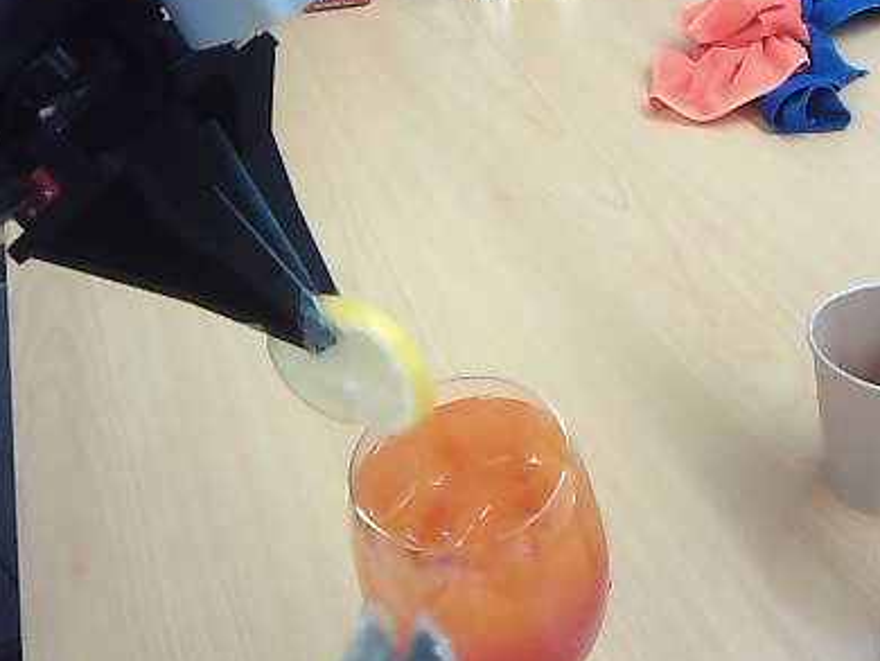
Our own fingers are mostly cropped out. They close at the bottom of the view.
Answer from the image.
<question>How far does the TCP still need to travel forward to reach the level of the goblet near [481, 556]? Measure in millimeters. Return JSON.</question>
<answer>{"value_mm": 131}</answer>
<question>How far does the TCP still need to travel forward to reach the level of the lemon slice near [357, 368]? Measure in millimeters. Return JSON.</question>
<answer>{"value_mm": 172}</answer>
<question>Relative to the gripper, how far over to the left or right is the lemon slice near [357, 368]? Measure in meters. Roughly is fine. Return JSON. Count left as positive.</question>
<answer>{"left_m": 0.04}</answer>
